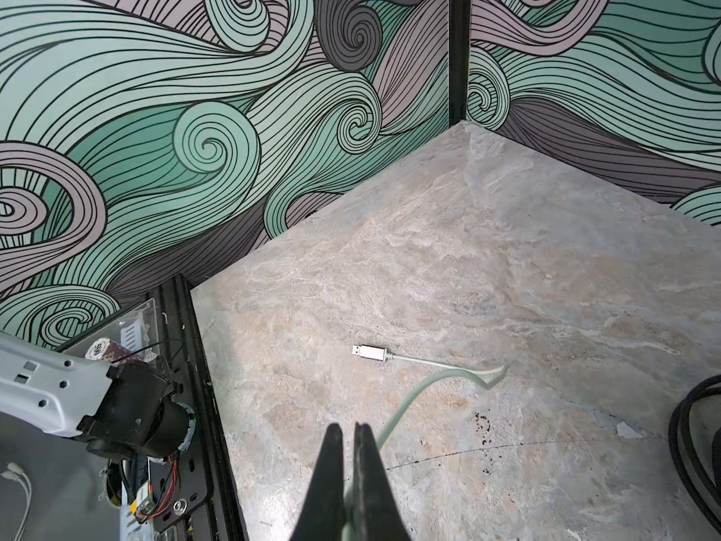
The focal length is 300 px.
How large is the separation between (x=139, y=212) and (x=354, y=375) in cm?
46.5

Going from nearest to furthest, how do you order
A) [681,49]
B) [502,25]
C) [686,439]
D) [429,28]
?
[686,439], [681,49], [502,25], [429,28]

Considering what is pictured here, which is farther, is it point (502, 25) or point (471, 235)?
point (502, 25)

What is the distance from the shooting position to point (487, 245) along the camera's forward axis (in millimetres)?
505

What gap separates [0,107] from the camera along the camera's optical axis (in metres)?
0.37

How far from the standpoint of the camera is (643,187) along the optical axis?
511mm

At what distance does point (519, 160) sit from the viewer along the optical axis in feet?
1.99

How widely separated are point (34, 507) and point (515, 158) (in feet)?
3.09

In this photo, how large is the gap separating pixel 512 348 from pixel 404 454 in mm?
184

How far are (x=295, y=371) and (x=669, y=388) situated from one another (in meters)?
0.44

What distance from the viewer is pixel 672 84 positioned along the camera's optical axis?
0.43 metres

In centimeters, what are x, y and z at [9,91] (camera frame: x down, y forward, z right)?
(-21.5, 36.9, -45.2)

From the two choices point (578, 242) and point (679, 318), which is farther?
point (578, 242)

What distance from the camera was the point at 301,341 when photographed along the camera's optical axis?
0.47 meters

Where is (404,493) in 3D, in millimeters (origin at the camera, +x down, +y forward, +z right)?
(227, 336, 47)

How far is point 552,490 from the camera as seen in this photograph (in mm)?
315

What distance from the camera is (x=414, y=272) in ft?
1.66
